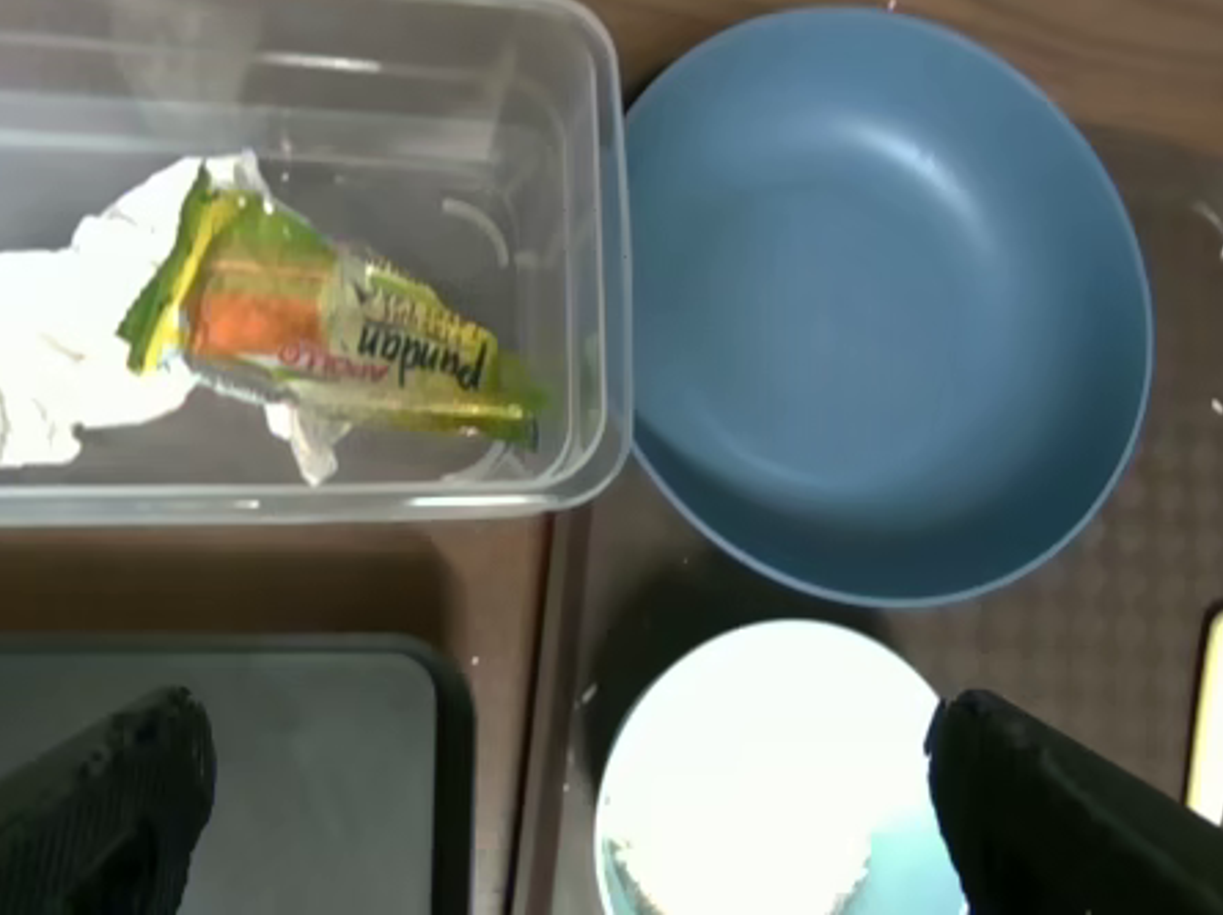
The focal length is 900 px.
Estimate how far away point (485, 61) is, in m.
0.251
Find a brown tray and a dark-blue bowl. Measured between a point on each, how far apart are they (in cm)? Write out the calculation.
Brown tray: at (1073, 641), depth ≈ 33.7 cm
Dark-blue bowl: at (889, 265), depth ≈ 34.8 cm
Difference across the image ≈ 15.9 cm
Depth difference = 34.8 - 33.7 = 1.1 cm
Total distance = √(difference across the image² + depth difference²) = √(15.9² + 1.1²) = 15.9 cm
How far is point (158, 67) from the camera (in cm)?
26.5
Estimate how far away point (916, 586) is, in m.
0.285
